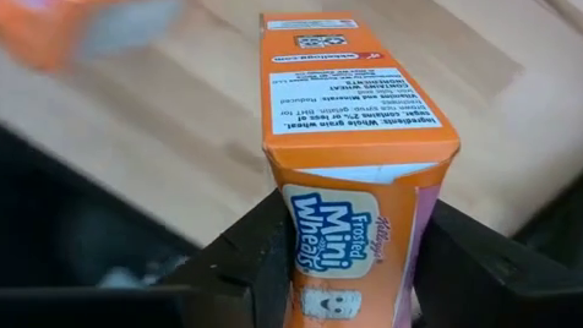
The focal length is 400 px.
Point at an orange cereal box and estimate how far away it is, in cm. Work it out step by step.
Position in the image: (353, 154)
Edges: (278, 189), (441, 184)
Size in the image = √((441 − 278)² + (189 − 184)²) = 163 px
Physical size ≈ 3.3 cm
Depth = focal length × physical size ÷ size in the image = 400 × 3.3 ÷ 163 = 8.1 cm
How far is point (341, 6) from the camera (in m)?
0.262
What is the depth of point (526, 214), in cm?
29.5
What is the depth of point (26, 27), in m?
0.169
